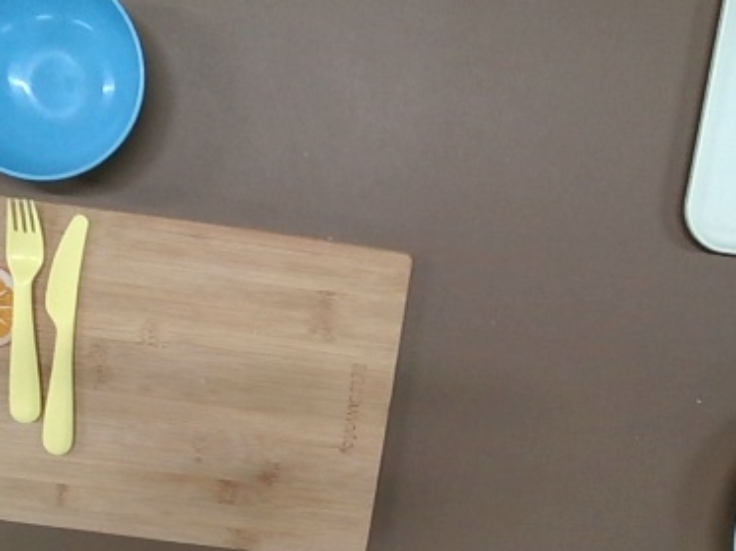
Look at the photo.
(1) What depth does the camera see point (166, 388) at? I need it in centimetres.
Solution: About 54.3 cm from the camera.
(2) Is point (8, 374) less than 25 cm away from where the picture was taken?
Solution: nope
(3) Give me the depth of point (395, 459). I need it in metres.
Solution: About 0.573 m.
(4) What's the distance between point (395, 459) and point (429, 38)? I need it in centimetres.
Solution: Approximately 30.5 cm.
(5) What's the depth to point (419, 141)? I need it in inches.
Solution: Point (419, 141) sits about 21.9 in away.
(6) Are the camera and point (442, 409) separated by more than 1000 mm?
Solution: nope
